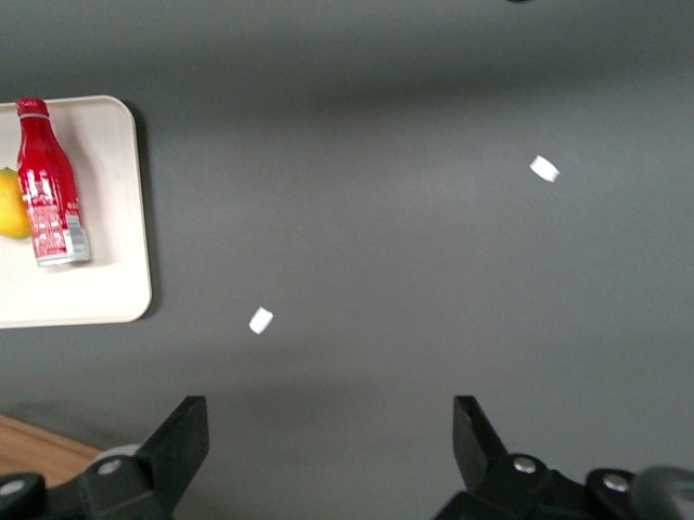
**If you measured straight from the cream tray at pixel (117,195) to the coke bottle at pixel (49,184) with a ruler, what would you get, in centimetres?**
6.7

**Find the depth of the surface at (133,418). In centimetres, please.**
51.0

**How far back from the lens is the cream tray at pixel (117,195), in centimetres?**
49.8

**Give the depth of the coke bottle at pixel (49,184) relative to the camera. In centimetres, please.**
45.5

**depth of the surface at (267,129)
In centimetres, please.**
49.0

**Say the depth of the surface at (531,330). In centimetres, please.**
49.1

